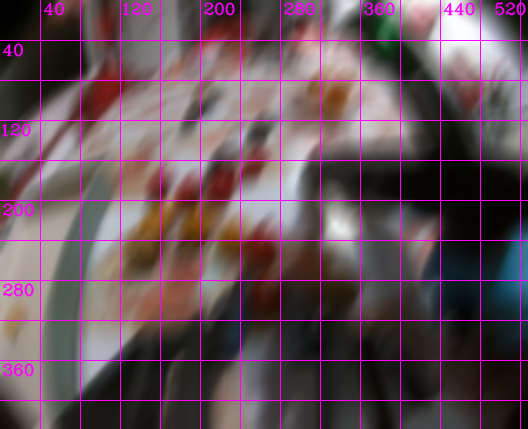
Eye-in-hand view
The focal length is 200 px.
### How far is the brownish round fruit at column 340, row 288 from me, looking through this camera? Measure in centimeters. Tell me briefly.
Roughly 10.5 cm from the viewpoint.

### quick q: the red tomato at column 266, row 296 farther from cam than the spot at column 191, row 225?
Nope

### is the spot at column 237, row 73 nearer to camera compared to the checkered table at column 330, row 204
Nope

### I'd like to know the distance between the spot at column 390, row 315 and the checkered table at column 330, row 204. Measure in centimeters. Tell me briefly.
approx 10.1 cm

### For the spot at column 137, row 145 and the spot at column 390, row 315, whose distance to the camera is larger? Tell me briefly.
I think the spot at column 137, row 145.

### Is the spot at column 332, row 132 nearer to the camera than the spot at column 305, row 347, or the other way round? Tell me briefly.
Pretty sure it's the spot at column 305, row 347.

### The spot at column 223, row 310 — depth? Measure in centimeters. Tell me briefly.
It's 8.4 cm away.

